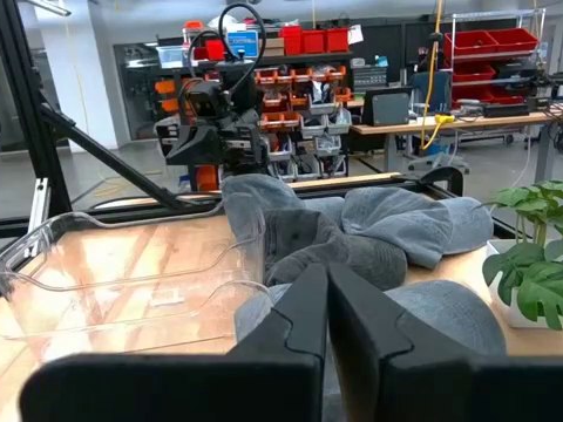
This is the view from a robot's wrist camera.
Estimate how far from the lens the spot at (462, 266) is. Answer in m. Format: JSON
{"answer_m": 0.468}
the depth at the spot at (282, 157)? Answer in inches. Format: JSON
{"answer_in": 91.1}
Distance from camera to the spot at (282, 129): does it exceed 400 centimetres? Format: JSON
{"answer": false}
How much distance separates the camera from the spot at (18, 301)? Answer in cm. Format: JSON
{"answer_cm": 46.7}
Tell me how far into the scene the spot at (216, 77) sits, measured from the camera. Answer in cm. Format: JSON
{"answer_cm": 58.3}
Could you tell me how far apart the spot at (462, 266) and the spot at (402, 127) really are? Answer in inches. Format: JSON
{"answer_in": 75.7}
